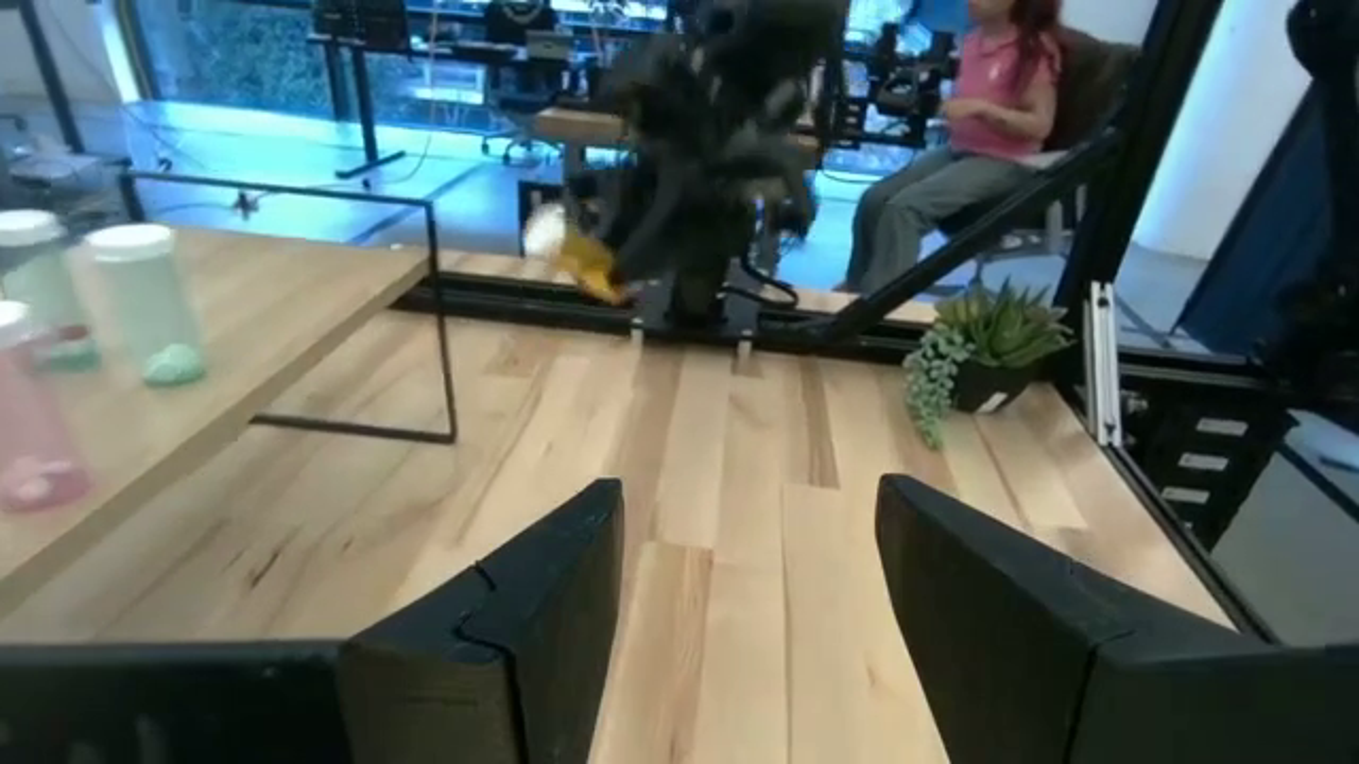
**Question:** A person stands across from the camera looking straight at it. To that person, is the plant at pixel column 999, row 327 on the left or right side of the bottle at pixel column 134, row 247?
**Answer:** Left.

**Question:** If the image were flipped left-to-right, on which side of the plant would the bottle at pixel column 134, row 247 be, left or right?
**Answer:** Right.

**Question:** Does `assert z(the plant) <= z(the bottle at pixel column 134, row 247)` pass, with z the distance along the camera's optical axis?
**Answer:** No.

